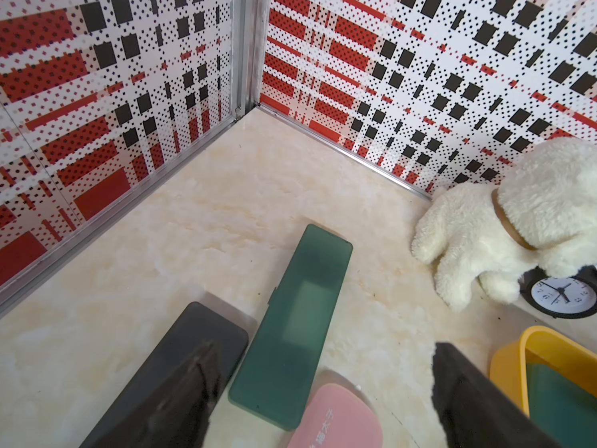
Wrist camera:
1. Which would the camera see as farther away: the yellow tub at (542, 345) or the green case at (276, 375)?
yellow tub
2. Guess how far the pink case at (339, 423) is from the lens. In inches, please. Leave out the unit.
9.9
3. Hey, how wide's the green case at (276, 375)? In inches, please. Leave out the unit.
2.6
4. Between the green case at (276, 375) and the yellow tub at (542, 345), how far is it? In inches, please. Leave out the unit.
12.4
